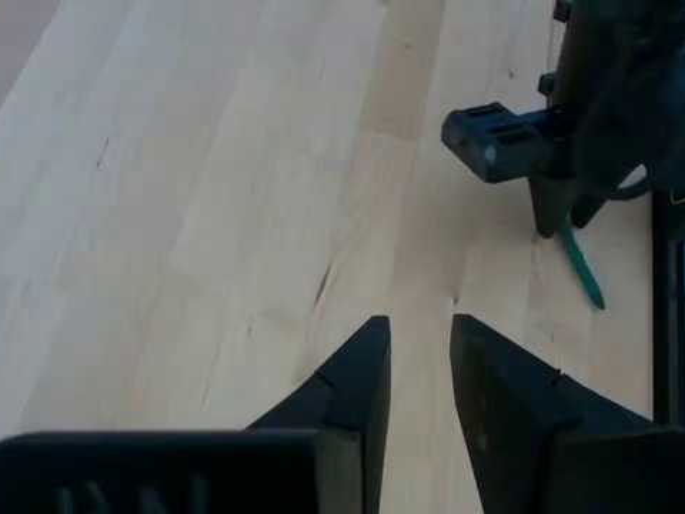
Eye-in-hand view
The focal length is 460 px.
How much larger is the depth of the point at (618, 33) than that of the point at (483, 363)?
13.1 centimeters.
I want to know how far the point at (59, 319) is from the camera.
28.5 centimeters.
The point at (181, 220) is how far from the camera?
31.0 centimeters.
In this picture, how far from the camera is the point at (488, 430)?
7.5 centimeters.
How far from the camera would you say the point at (430, 396) is?
28.4 centimeters.
What's the spatial distance between the point at (430, 396) and the point at (181, 220)?
19.6 centimeters.
